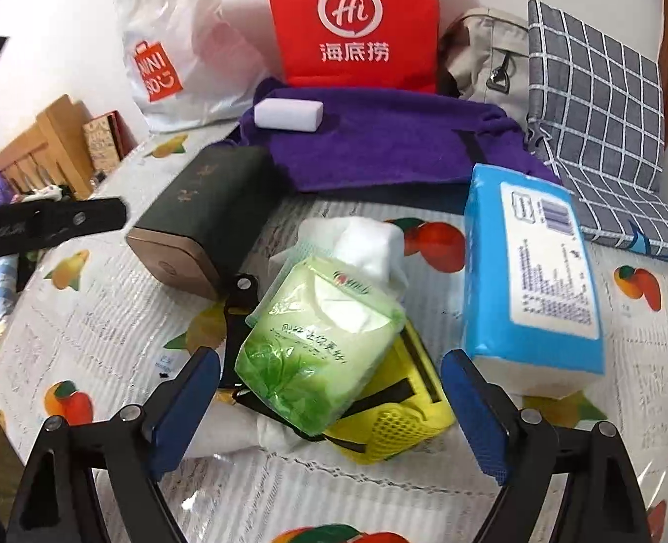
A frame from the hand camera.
Q1. What depth would a depth sensor at the camera report for the white cloth at (359, 239) in m?
A1. The depth is 0.156 meters.

Q2. What depth would a depth sensor at the camera report for the beige bag at (487, 52) in m?
A2. The depth is 0.295 meters.

Q3. What depth would a depth sensor at the camera report for the point at (479, 147) in m?
A3. The depth is 0.314 meters.

Q4. What depth would a depth sensor at the camera report for the green tissue pack at (326, 333) in m?
A4. The depth is 0.133 meters.

Q5. What depth would a depth sensor at the camera report for the point at (143, 276) in m?
A5. The depth is 0.247 meters.

Q6. What depth would a depth sensor at the camera report for the blue tissue pack at (532, 279) in m?
A6. The depth is 0.144 meters.

Q7. Give me the depth of the point at (213, 237). Report lengths in m.
A7. It's roughly 0.195 meters from the lens.

Q8. How far does the camera sit from the point at (170, 411) in m?
A8. I'd estimate 0.069 meters.

